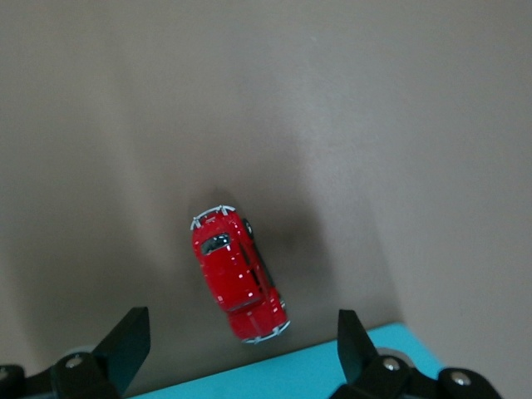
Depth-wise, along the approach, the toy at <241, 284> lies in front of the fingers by 7.2 cm.
